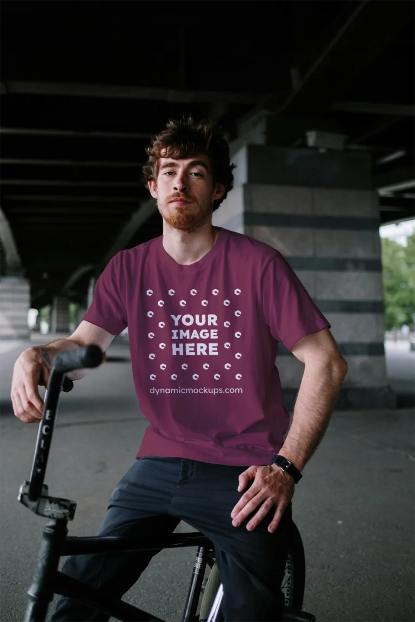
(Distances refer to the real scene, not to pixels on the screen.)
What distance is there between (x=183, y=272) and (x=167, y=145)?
17.8 inches

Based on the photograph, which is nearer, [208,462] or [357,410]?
[208,462]

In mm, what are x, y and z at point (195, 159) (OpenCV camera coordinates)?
(-42, -531, 2139)

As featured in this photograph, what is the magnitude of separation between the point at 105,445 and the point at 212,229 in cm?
492

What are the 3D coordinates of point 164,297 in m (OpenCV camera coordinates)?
(-0.15, -0.05, 2.07)

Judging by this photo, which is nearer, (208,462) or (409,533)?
(208,462)

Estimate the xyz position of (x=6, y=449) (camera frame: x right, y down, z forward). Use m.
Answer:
(-2.13, 1.47, 6.49)

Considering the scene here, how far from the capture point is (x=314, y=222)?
31.6 ft

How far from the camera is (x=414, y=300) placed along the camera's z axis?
63625 millimetres

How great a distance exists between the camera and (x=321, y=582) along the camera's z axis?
3.35 metres

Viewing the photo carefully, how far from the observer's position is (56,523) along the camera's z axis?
147 cm

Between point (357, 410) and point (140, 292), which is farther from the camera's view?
point (357, 410)

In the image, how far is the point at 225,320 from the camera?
2.00 meters

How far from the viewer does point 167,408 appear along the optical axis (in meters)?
2.02

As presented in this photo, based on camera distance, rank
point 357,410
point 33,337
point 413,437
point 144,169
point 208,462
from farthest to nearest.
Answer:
point 33,337 → point 357,410 → point 413,437 → point 144,169 → point 208,462

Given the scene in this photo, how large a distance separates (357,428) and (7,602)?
5519 mm

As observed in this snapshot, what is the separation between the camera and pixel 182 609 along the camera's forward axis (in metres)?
3.06

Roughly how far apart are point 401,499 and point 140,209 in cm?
1699

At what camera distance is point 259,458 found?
1934mm

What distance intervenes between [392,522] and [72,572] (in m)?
3.11

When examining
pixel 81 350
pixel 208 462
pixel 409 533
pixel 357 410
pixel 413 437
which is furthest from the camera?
pixel 357 410

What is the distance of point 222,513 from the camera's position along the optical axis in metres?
1.81

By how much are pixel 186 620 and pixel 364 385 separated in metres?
8.09
